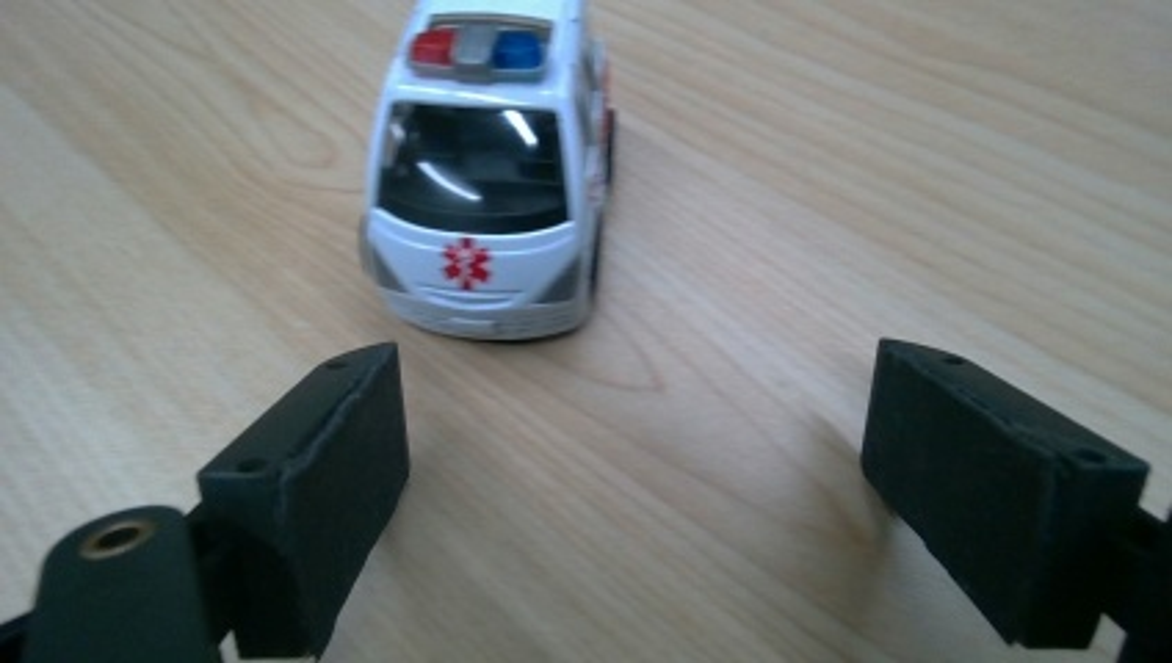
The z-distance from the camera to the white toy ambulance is 9.6 cm.
